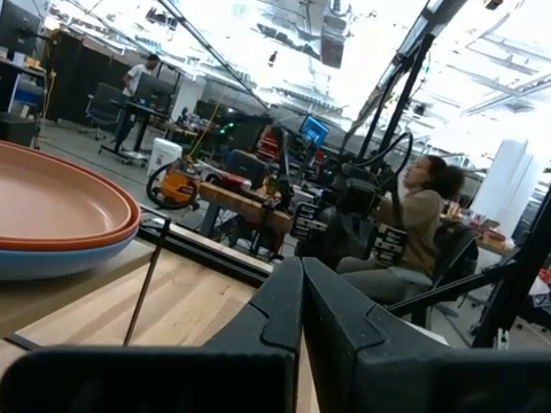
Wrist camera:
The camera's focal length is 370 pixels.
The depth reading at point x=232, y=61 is 547 centimetres.
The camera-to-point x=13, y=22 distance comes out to 369 centimetres.
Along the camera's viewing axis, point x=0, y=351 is 35 centimetres out.
